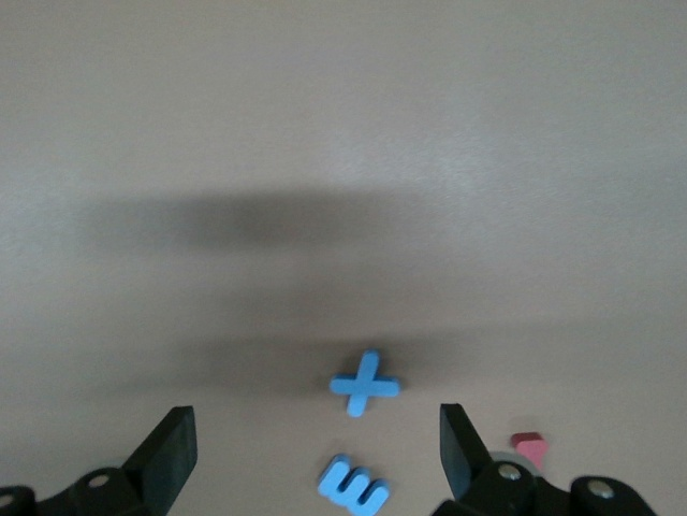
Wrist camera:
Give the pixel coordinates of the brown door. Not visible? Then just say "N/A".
N/A
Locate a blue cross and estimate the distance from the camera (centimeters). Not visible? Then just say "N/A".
(x=365, y=384), 22.4 cm
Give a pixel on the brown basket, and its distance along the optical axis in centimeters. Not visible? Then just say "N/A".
N/A
